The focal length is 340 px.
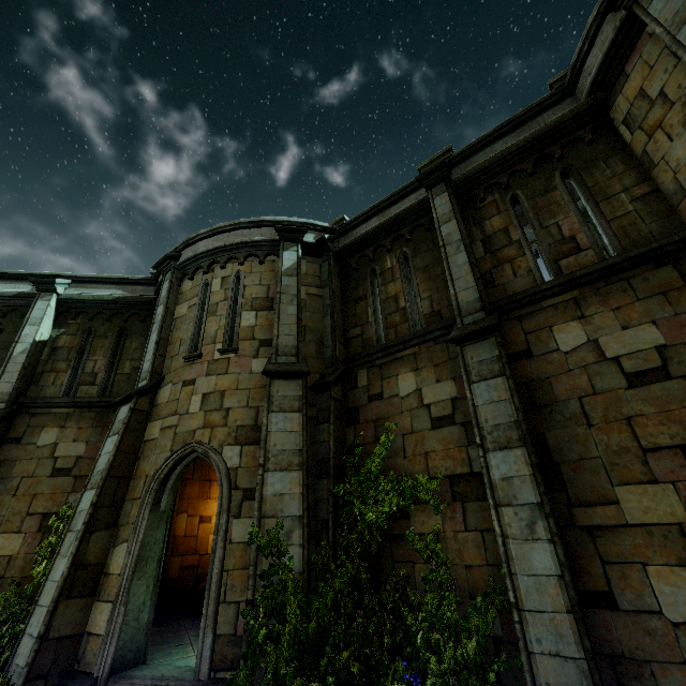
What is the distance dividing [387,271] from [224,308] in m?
4.45

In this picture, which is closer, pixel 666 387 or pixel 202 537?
pixel 666 387

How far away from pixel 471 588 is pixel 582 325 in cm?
448

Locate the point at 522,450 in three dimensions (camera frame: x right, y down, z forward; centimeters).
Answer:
(260, 156, 496)

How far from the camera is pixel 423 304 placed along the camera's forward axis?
26.0 ft

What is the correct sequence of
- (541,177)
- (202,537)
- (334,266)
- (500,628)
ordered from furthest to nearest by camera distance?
(202,537), (334,266), (541,177), (500,628)

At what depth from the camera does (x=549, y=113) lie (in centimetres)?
755

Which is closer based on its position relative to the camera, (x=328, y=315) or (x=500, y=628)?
(x=500, y=628)

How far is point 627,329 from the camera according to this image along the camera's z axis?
5266 mm

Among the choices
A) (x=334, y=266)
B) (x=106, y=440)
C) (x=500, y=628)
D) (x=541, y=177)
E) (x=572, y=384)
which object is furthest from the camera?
(x=334, y=266)

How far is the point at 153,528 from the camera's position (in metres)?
6.94

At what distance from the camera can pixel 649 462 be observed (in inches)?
176

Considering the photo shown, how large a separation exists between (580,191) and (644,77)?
6.10ft

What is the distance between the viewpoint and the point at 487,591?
4.70m

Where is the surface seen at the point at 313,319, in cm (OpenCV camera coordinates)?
(-78, -61, 912)

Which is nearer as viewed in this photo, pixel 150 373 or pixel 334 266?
pixel 150 373

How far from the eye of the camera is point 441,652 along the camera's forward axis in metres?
4.66

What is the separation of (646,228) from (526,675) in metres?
6.68

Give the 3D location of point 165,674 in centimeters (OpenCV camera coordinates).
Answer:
(-292, 545, 564)

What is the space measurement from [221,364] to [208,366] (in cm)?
35

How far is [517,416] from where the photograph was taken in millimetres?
5188

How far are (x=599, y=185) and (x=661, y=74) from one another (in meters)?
1.69

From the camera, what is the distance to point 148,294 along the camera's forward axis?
39.3 ft
